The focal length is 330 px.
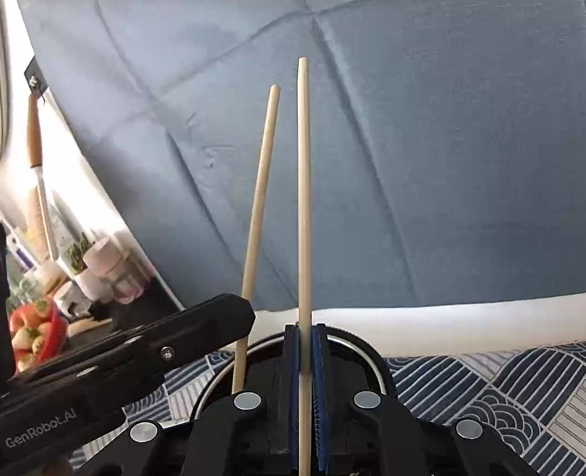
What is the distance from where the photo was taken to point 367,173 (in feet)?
0.892

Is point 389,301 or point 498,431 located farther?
point 389,301

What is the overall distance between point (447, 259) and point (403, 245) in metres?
0.046

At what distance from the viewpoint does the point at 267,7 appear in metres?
0.213

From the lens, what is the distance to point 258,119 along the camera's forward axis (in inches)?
10.93

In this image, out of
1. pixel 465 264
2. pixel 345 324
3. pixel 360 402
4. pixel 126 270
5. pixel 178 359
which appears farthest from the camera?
pixel 126 270

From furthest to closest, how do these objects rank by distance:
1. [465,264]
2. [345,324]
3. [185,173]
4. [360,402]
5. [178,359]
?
[345,324], [185,173], [465,264], [178,359], [360,402]

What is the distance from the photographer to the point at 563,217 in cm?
21.7

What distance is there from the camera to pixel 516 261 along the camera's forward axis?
0.263 meters

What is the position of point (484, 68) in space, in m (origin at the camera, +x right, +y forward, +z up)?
(0.133, 0.184, 0.121)

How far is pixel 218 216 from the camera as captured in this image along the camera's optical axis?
372mm

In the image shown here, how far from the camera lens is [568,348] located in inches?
8.88

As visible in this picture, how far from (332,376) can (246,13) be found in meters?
0.260

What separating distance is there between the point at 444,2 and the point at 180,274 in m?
0.464

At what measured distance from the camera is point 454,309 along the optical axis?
0.325 m

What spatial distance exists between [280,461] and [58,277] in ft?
2.299

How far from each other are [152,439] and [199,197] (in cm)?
32.7

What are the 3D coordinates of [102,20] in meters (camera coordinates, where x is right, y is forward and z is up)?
(-0.205, 0.259, 0.237)

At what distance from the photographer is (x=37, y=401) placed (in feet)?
0.208

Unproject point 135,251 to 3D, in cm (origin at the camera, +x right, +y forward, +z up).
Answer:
(-25.1, 49.2, -2.0)

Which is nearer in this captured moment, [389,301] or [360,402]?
[360,402]

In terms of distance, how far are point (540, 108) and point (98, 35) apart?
42.4cm

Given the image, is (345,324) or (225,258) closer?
(345,324)
